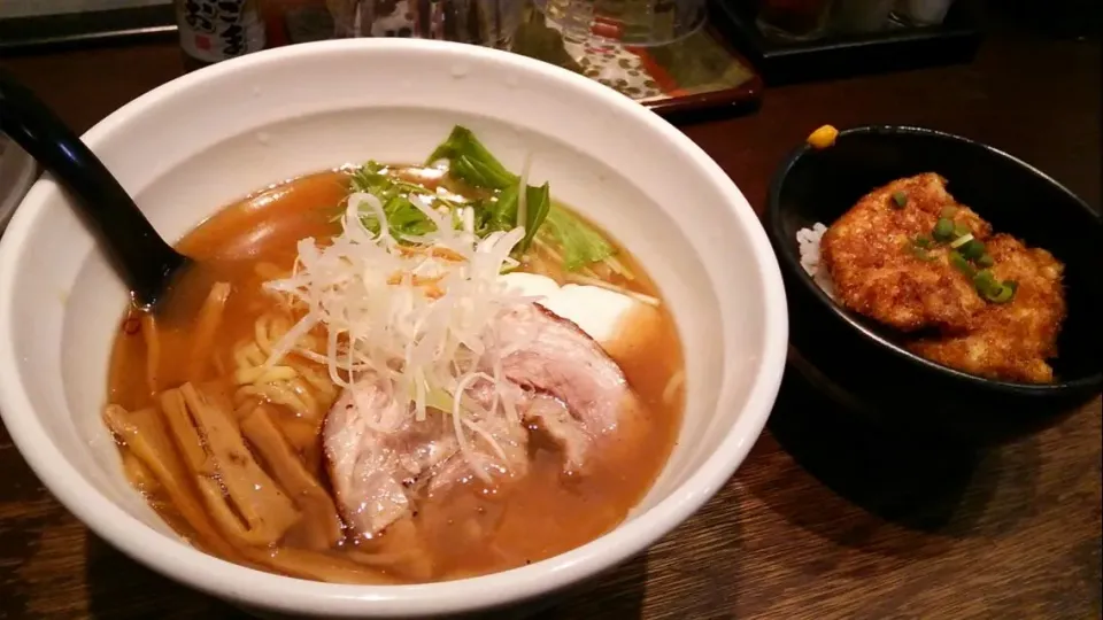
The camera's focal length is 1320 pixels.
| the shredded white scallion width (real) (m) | 0.073 |
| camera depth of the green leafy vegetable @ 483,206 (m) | 0.408 |
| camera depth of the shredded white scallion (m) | 0.350 |
